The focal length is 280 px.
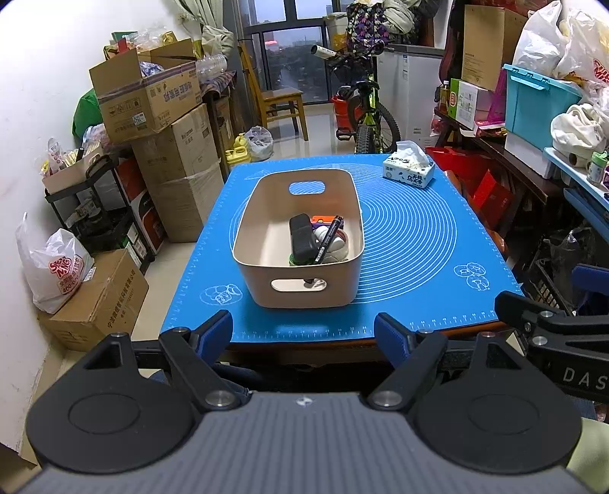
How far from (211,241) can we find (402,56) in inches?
63.17

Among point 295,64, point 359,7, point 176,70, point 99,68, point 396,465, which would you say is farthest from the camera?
point 295,64

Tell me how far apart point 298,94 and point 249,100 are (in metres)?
0.42

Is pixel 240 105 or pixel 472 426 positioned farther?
pixel 240 105

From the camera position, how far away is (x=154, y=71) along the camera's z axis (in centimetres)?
94.2

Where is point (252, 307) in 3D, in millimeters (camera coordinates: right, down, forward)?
(-94, 105, 489)

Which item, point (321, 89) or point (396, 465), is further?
point (321, 89)

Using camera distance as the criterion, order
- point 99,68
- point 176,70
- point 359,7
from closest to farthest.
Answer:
point 99,68 < point 176,70 < point 359,7

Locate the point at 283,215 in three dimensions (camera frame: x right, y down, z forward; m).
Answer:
(-0.052, -0.076, 0.667)

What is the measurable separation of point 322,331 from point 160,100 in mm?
1038

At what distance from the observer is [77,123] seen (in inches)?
40.11

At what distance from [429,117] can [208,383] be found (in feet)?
6.28

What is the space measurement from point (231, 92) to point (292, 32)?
5.362ft

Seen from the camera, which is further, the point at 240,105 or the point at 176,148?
the point at 240,105

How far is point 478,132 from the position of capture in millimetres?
1000

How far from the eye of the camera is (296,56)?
284.5 centimetres

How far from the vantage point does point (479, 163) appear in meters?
1.17

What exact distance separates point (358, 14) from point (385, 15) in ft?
0.96

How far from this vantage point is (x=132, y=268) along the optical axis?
1065mm

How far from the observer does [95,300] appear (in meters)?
0.83

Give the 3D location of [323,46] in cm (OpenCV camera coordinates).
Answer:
(21.0, -240.2, 275.4)

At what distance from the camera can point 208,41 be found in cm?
155.4

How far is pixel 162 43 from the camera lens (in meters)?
1.40
